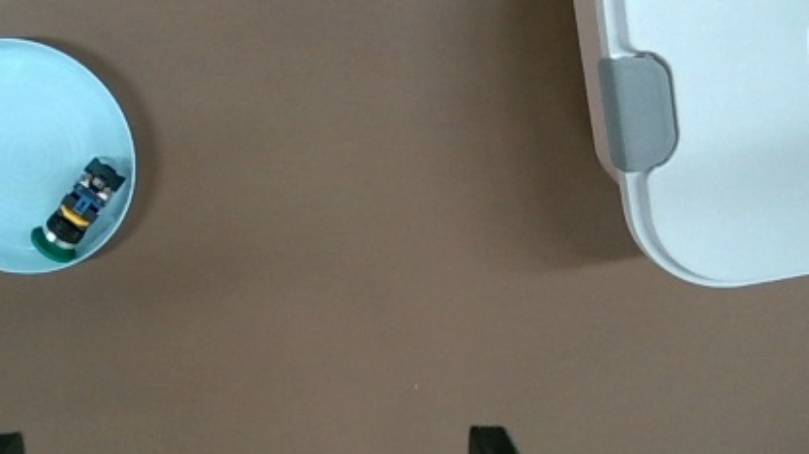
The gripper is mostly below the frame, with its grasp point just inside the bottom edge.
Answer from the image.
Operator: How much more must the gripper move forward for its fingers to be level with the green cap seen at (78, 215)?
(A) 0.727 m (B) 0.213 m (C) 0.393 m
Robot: C
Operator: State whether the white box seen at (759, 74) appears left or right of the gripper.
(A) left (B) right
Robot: B
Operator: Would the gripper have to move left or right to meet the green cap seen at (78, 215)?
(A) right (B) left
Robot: B
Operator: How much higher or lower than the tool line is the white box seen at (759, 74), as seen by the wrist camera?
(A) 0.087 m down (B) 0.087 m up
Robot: B
